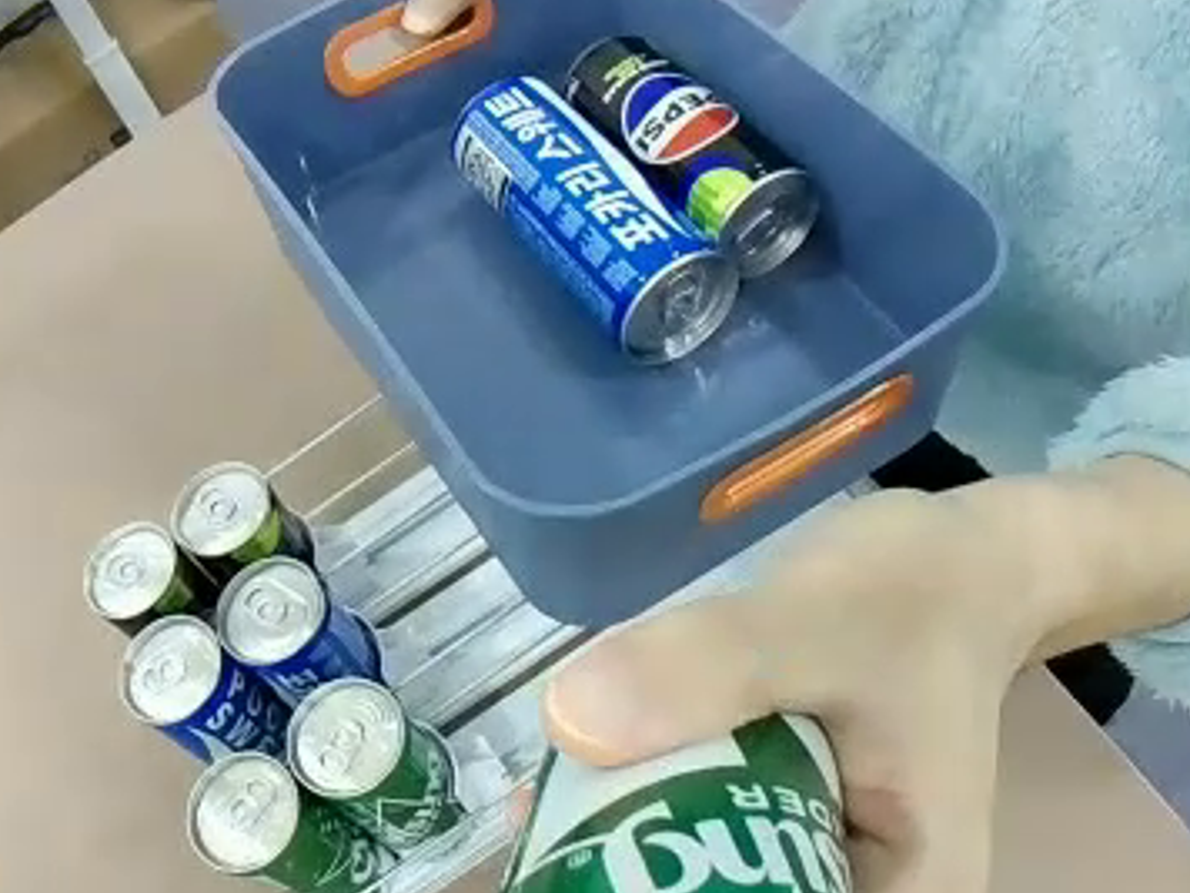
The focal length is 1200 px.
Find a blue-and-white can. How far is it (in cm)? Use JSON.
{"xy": [579, 205], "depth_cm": 42.4}
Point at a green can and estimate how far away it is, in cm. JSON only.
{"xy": [252, 824], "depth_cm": 48.2}
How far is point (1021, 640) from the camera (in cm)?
25.3
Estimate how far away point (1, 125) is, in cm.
175.6
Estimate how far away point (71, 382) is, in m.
0.789
